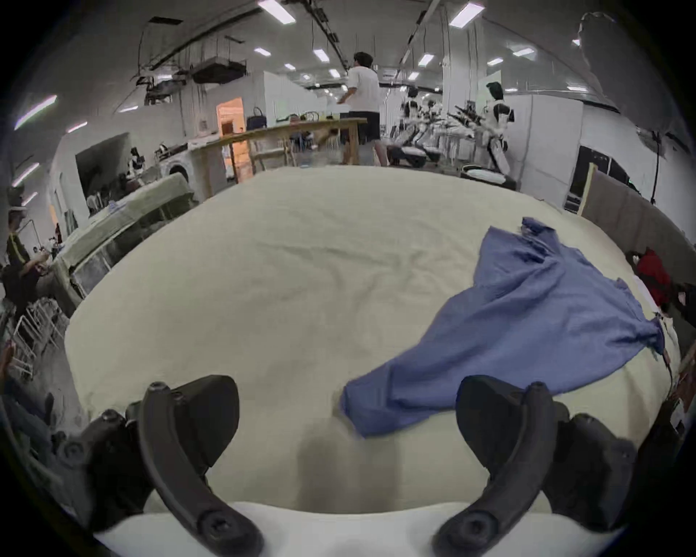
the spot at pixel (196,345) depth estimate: 0.179 m
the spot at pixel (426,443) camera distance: 0.113 m
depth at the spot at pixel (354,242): 0.332 m
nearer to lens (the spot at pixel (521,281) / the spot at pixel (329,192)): the spot at pixel (521,281)
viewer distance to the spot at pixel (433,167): 3.347 m
